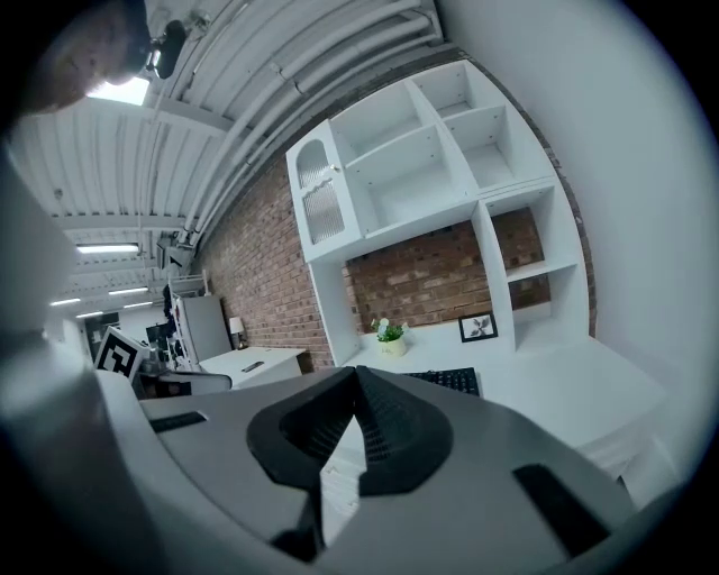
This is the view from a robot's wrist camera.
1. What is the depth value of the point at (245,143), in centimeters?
105.1 centimeters
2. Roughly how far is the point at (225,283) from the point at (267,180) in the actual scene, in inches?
59.2 inches
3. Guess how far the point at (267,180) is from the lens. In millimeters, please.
1362 millimeters
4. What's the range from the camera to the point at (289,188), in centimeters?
122.3 centimeters
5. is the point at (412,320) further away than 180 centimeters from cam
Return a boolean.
false
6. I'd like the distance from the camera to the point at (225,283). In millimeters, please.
1977 millimeters
